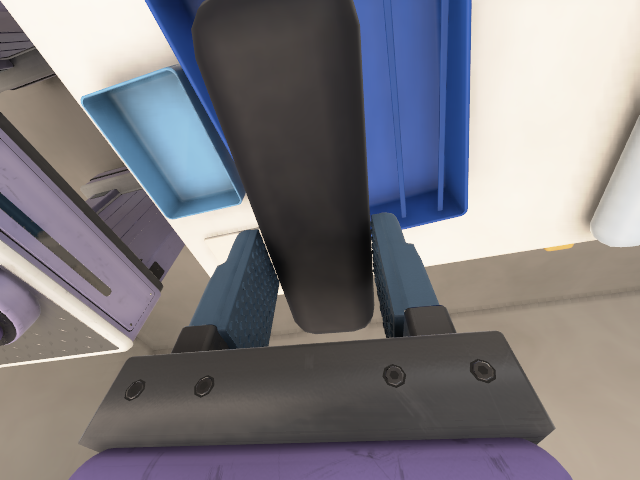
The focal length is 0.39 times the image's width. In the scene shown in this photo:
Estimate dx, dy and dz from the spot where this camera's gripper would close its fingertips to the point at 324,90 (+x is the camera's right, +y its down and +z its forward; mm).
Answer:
(1, -49, -55)

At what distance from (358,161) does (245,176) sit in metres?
0.041

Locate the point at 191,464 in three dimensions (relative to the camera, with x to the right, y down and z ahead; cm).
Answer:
(-2.4, 4.3, 5.1)

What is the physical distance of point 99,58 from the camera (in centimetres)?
33.1

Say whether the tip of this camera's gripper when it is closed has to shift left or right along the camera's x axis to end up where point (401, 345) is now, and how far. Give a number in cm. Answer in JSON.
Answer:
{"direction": "right", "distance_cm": 1.9}

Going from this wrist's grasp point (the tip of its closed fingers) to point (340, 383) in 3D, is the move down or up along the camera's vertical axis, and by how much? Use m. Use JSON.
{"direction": "down", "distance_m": 0.025}

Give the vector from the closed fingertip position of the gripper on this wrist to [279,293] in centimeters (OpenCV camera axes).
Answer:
(-9.0, 11.3, 46.6)

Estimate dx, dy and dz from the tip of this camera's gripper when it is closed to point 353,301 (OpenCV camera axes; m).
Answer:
(0.017, 0.025, 0.006)

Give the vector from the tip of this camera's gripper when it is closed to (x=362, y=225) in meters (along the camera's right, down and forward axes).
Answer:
(0.018, -0.012, -0.020)

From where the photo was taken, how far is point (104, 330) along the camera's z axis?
454 millimetres

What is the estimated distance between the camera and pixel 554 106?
1.153 feet

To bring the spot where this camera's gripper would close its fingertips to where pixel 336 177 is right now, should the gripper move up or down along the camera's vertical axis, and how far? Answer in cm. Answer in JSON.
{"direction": "up", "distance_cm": 2.8}

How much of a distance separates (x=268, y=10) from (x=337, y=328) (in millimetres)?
139

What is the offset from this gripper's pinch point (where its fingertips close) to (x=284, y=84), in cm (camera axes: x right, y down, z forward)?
(-1.0, -5.0, -5.6)

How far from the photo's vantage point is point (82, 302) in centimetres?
42.3

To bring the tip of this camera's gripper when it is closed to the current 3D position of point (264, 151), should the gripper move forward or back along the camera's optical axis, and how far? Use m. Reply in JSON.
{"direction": "back", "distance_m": 0.043}

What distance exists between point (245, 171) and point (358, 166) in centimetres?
4.0

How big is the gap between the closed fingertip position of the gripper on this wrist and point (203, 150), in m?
0.347

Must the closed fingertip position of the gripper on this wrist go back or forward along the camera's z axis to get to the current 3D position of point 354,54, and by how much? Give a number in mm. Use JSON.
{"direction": "back", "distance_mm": 55}

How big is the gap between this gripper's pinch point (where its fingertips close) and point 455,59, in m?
0.280
